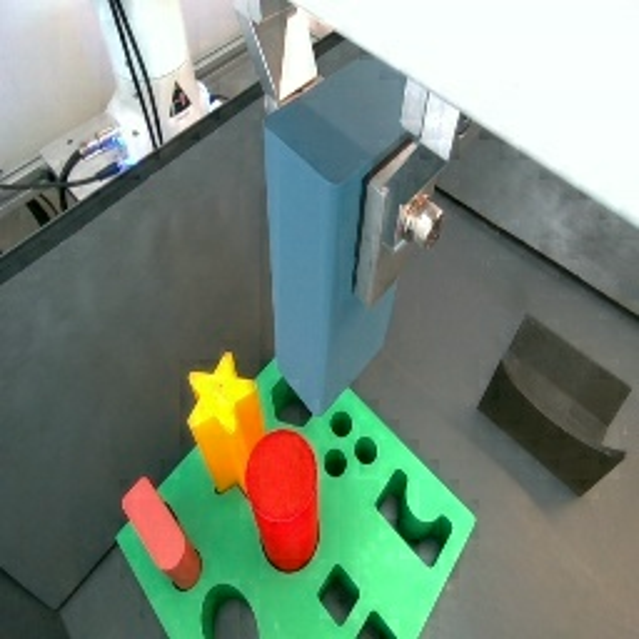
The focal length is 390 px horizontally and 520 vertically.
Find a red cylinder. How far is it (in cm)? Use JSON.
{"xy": [283, 470], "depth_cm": 26.9}
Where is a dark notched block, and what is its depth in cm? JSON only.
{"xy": [557, 403], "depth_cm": 44.8}
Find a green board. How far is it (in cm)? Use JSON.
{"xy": [390, 535], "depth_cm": 34.3}
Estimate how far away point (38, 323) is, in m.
0.350
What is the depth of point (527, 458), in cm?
42.5
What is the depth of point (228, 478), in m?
0.353
